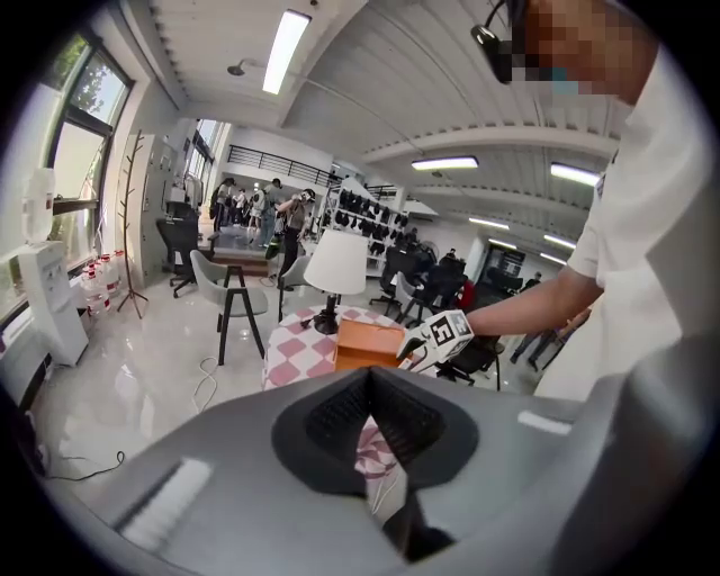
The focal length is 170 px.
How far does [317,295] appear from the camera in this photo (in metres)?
2.625

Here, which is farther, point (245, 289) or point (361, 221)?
point (361, 221)

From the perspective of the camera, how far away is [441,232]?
483.2cm

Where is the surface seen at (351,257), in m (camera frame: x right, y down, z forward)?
(-0.038, -0.091, 0.534)

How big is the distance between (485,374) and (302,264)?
2.443 m

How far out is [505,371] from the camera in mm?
1791

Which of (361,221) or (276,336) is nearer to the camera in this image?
(276,336)

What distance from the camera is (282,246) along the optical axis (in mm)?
2351

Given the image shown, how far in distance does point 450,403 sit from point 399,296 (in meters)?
1.791

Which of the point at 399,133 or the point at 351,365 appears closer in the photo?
the point at 351,365

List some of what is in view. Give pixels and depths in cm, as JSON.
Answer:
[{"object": "white table lamp", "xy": [338, 264], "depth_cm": 51.6}]

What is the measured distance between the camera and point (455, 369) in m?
1.431

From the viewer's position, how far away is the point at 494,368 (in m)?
1.783

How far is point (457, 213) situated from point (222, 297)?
17.934 ft

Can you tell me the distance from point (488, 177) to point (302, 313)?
3803 mm

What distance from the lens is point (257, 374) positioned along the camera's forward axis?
3.399ft

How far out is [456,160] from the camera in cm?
189.9

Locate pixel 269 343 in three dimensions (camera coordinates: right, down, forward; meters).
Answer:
(-0.299, 0.185, 0.485)
